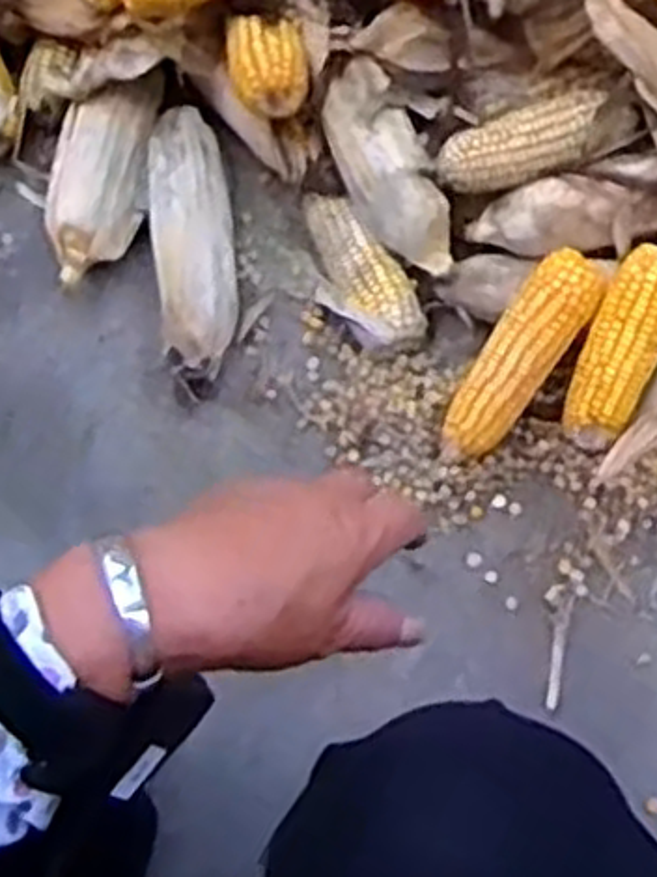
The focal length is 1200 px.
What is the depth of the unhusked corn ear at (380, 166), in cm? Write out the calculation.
Endpoints: (346, 64), (445, 275)
Real span ≈ 16.8 cm
Apparent span = √((445 - 346)² + (275 - 64)²) = 233 px
Distance = focal length · real span / apparent span = 1200 · 16.8 / 233 = 86.5 cm
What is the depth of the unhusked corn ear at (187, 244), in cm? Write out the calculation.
Endpoints: (180, 105), (210, 381)
Real span ≈ 20.8 cm
Apparent span = √((210 - 180)² + (381 - 105)²) = 278 px
Distance = focal length · real span / apparent span = 1200 · 20.8 / 278 = 89.8 cm
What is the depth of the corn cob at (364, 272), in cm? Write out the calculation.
Endpoints: (303, 198), (421, 340)
Real span ≈ 13.7 cm
Apparent span = √((421 - 303)² + (340 - 198)²) = 185 px
Distance = focal length · real span / apparent span = 1200 · 13.7 / 185 = 88.9 cm
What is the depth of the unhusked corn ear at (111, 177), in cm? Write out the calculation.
Endpoints: (110, 86), (76, 283)
Real span ≈ 15.3 cm
Apparent span = √((110 - 76)² + (283 - 86)²) = 200 px
Distance = focal length · real span / apparent span = 1200 · 15.3 / 200 = 91.8 cm
